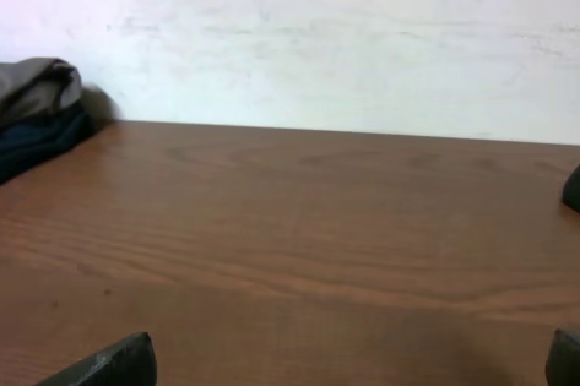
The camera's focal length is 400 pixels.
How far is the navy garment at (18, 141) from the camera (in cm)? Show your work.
Actual size ≈ 5.3 cm
Edge pixels: (11, 126), (31, 166)
Size in the image = √((31 − 11)² + (166 − 126)²) = 45 px
Distance from the camera = focal length × actual size ÷ size in the image = 400 × 5.3 ÷ 45 = 47.1 cm
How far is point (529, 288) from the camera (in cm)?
33.0
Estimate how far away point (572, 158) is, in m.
0.53
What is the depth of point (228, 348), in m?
0.28
